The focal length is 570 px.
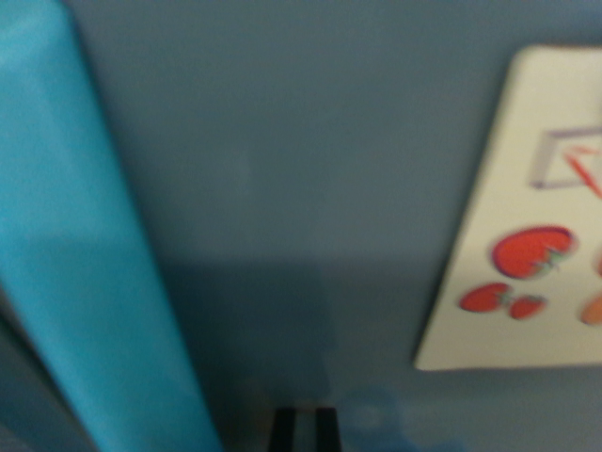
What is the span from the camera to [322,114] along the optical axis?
0.095m

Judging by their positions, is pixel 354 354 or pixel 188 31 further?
pixel 354 354

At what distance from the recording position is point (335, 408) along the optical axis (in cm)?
14.9

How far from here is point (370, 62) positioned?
9.1 centimetres

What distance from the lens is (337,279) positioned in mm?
119

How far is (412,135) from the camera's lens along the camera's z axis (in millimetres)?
98

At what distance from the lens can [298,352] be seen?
13.4 cm

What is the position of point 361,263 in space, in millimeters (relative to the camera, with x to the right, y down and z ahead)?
(11, 6, 116)

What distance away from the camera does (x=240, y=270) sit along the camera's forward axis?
0.116 m

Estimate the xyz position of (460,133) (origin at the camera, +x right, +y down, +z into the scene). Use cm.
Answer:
(2.6, -1.7, 9.8)

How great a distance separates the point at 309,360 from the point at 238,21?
0.262 ft

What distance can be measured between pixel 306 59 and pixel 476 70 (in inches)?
1.07

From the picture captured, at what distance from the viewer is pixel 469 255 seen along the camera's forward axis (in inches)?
4.53

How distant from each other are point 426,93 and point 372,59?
0.011 m

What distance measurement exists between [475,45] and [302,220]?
42 mm

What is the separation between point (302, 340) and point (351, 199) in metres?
0.041

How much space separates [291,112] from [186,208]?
0.027m

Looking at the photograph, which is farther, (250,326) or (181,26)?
(250,326)

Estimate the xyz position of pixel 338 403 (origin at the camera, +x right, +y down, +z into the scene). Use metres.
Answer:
(0.009, 0.044, 0.148)

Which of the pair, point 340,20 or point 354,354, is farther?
point 354,354

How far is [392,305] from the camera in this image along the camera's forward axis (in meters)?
0.125
